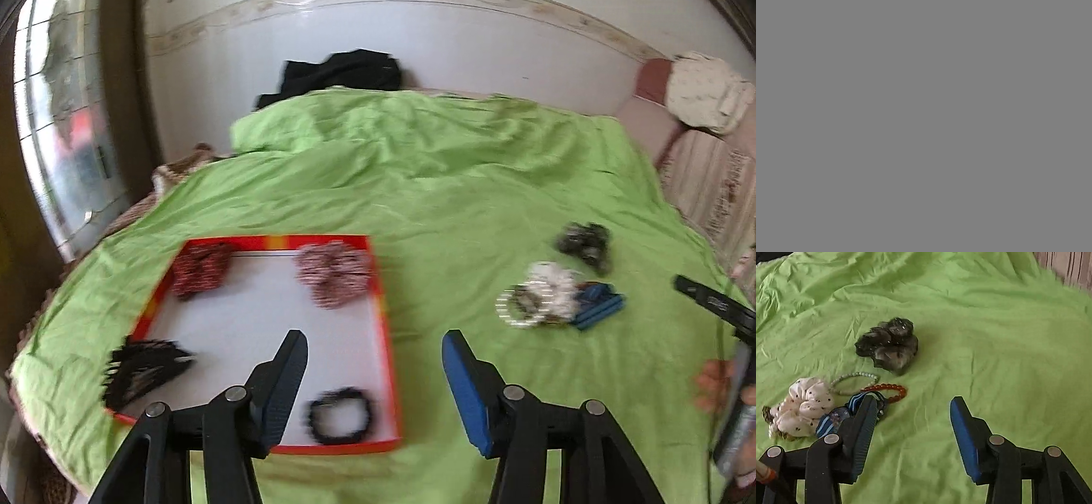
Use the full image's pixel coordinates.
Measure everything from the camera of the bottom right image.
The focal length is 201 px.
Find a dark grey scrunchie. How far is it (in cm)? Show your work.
Pixel: (890, 345)
Edge pixels: (874, 366), (906, 319)
Apparent span = √((906 - 874)² + (366 - 319)²) = 57 px
Real span ≈ 8.8 cm
Depth = focal length · real span / apparent span = 201 · 8.8 / 57 = 31.0 cm
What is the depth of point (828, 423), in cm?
17.5
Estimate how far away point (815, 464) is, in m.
0.058
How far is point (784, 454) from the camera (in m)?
0.063
